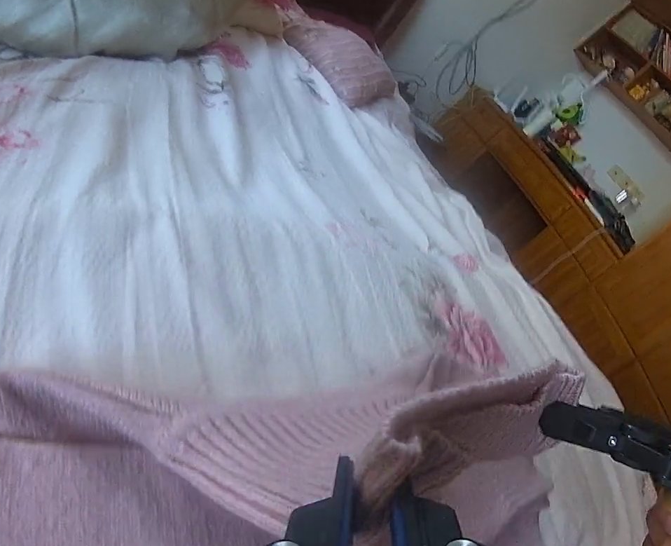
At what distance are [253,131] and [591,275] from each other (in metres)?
1.592

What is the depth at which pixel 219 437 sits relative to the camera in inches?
7.86

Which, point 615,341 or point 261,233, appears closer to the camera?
point 261,233

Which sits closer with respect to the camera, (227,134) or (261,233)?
(261,233)

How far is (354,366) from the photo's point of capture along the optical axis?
0.328 m

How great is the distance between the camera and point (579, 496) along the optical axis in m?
0.409

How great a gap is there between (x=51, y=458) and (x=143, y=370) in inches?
3.18

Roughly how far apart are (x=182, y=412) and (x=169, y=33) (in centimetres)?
51.0

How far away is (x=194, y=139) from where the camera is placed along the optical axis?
410 mm

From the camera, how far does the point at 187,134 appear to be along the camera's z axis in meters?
0.409

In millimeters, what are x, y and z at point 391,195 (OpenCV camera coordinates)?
(81, -115, 624)

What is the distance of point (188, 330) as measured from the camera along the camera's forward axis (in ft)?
0.846

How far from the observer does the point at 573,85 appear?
2.111 m

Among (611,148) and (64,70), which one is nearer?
(64,70)

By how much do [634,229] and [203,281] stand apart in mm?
2335

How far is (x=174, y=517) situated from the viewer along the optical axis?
16.5 centimetres

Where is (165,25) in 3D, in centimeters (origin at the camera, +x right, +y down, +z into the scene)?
(-22.7, -34.0, 47.3)

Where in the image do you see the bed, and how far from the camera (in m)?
(125, 246), 0.266 m
